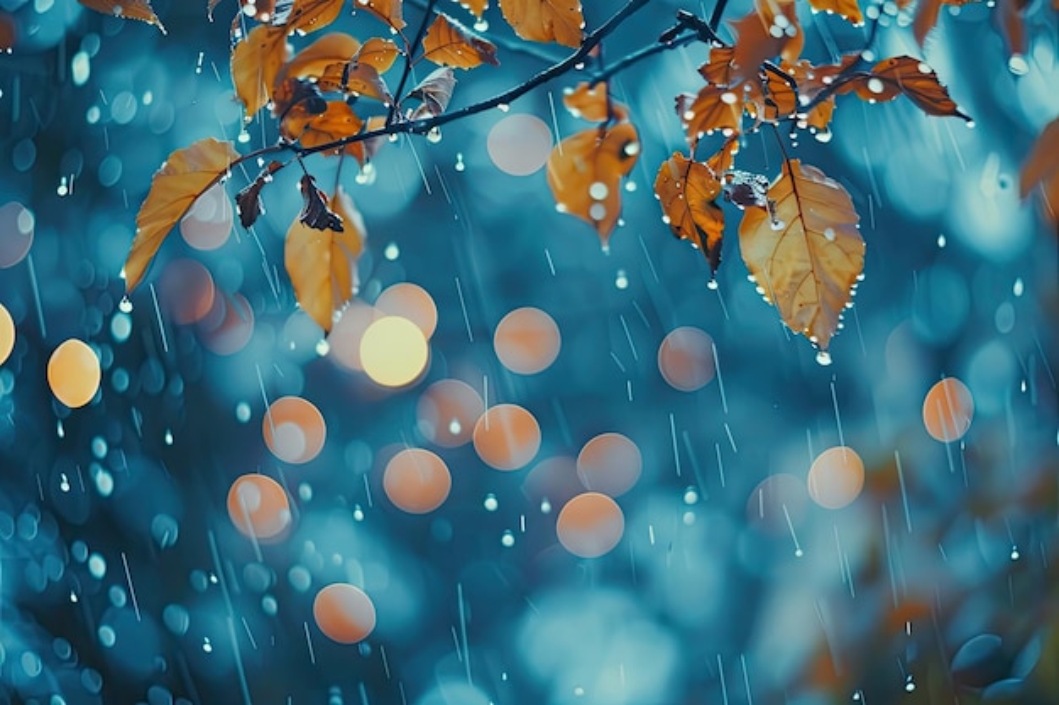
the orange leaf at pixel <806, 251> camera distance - 54 cm
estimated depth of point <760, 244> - 54 cm
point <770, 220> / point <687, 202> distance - 3 cm
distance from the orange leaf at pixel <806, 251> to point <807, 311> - 2 cm
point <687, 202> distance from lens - 54 cm
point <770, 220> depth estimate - 54 cm
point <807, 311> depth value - 54 cm
